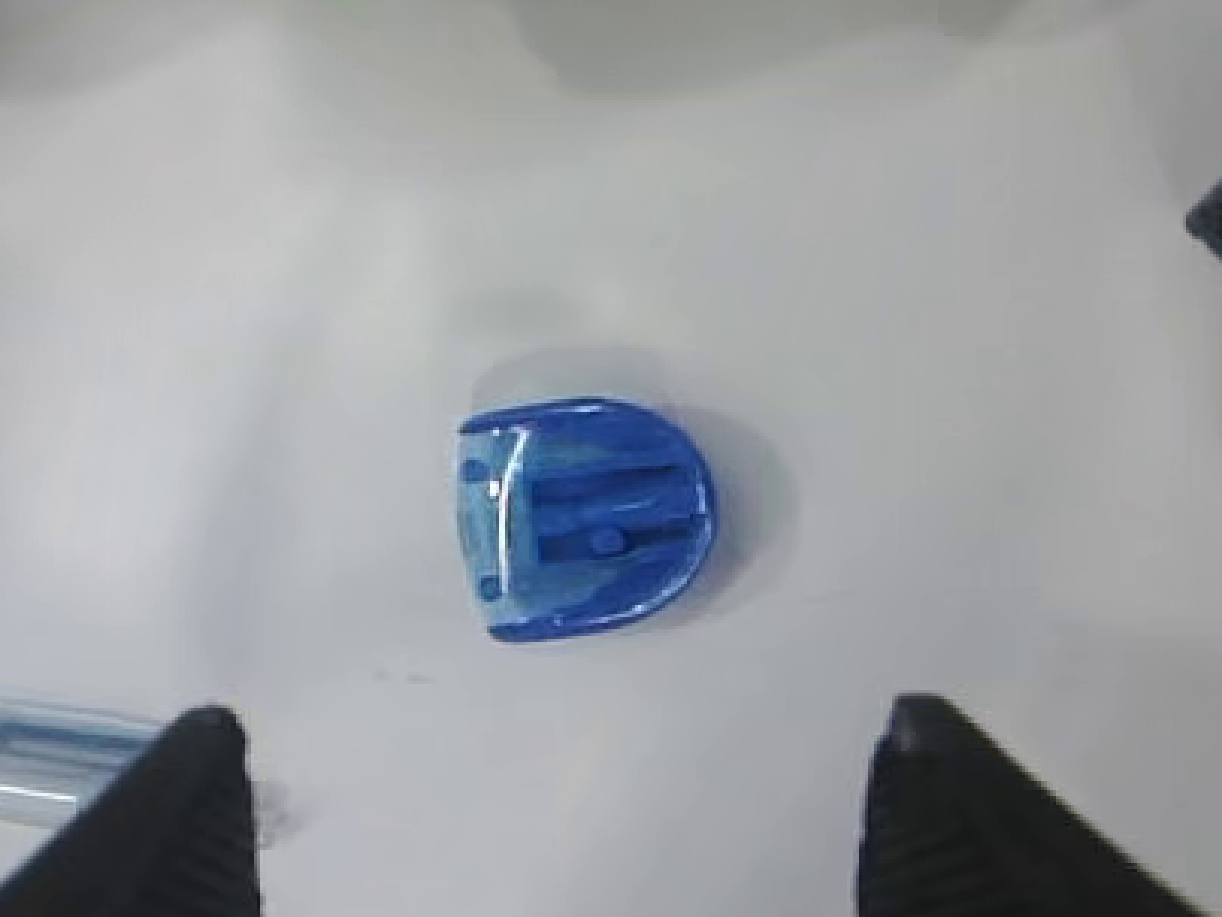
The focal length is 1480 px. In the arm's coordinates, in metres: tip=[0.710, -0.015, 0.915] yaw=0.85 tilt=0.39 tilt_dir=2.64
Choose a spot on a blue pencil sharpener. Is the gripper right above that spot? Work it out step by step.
Blue pencil sharpener: at (588, 503)
Spot straight below the gripper: (596, 566)
Gap right in the image ≈ -0.002 m
Gap up in the image ≈ 0.009 m
Image right, in the arm's axes = (cos(yaw), sin(yaw)) = (cos(0.85), sin(0.85)) = (0.660, 0.751)
Image up, in the arm's axes = (-sin(yaw), cos(yaw)) = (-0.751, 0.660)
Move = gap right * image right + gap up * image up = -0.002 * (0.660, 0.751) + 0.009 * (-0.751, 0.660) = (-0.008, 0.004) m
Goal = tip + move = (0.710, -0.015) + (-0.008, 0.004) = (0.702, -0.011) m
Length of the move = sqrt((-0.008)^2 + 0.004^2) = 0.009 m
Lined up (within 0.02 m)? 0.009 < 0.02, so yes
